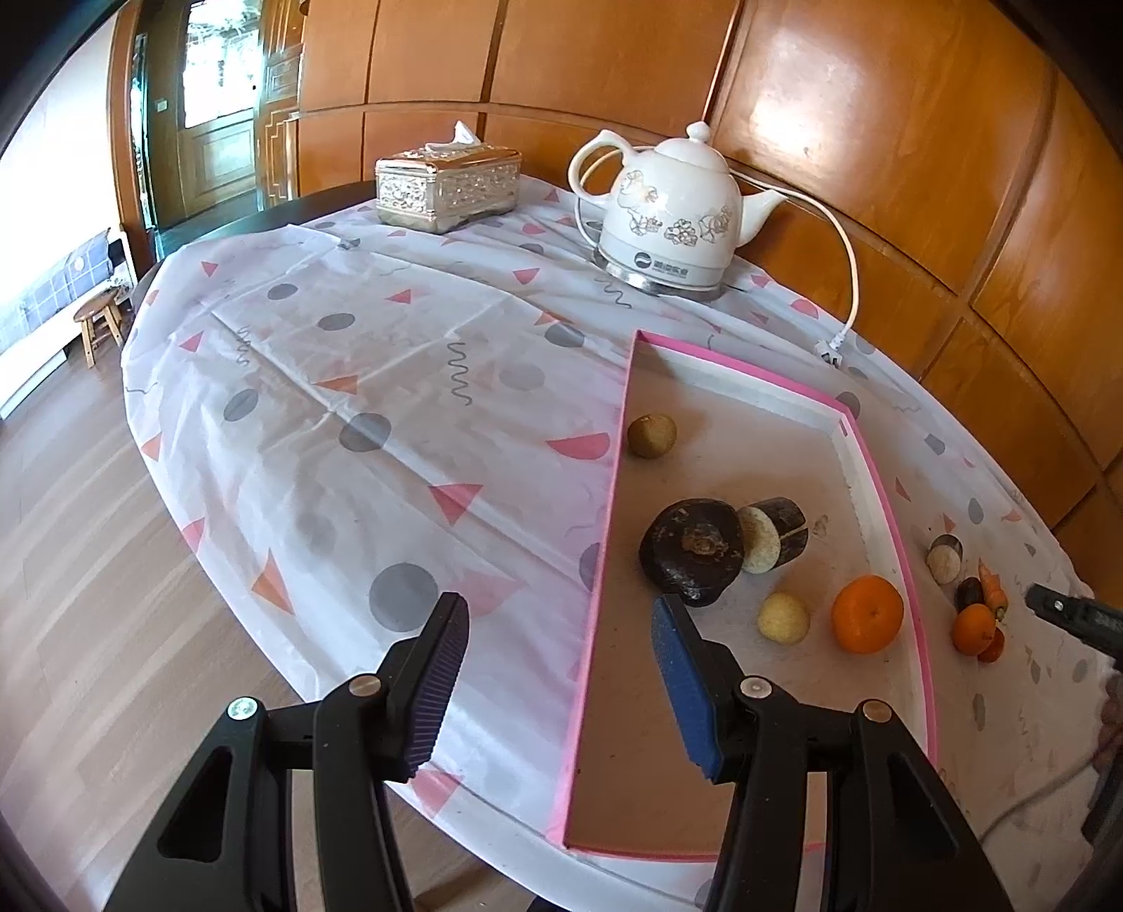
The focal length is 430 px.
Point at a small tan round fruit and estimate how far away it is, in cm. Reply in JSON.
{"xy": [653, 435], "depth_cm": 23.0}
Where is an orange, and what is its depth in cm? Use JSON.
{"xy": [867, 612], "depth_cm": 16.5}
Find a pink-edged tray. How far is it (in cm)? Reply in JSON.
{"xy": [758, 435], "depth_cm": 28.0}
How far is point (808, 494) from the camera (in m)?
0.25
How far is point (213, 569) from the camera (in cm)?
17.9
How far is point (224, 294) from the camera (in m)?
0.31
